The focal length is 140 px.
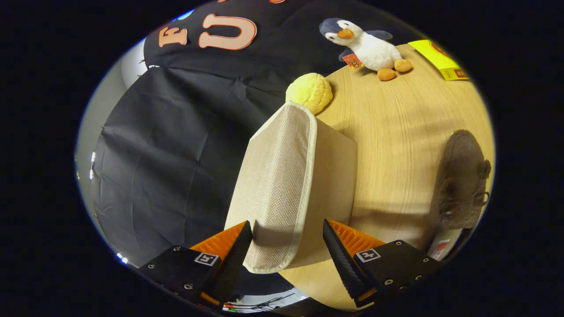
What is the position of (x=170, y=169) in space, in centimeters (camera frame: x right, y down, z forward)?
(-65.3, 3.1, 62.5)

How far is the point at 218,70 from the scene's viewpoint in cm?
66.2

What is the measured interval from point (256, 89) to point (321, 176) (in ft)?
2.89

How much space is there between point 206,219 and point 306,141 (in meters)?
0.83

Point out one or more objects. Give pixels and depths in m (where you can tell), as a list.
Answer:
- plush penguin (370, 46)
- white label (440, 248)
- black cloth wall (167, 154): 0.618 m
- yellow bumpy ball (309, 91): 0.380 m
- wooden table (396, 123): 0.187 m
- brown suede lace-up shoe (462, 176)

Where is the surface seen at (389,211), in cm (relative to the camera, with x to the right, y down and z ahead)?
(15.8, 8.3, 16.9)

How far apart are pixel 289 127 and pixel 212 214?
2.644 feet

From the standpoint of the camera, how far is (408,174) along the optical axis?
156mm

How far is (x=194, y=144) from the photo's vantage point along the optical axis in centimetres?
70.0

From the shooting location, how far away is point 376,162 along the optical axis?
0.21 meters

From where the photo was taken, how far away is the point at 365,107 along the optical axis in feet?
0.84

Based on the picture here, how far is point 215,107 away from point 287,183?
2.895ft

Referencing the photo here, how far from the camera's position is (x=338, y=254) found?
0.08 metres

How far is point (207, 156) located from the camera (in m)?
0.74

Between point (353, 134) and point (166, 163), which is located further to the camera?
point (166, 163)

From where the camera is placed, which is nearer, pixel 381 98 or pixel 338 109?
pixel 381 98

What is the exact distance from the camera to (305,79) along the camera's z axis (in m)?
0.38

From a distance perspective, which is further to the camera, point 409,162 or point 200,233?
point 200,233
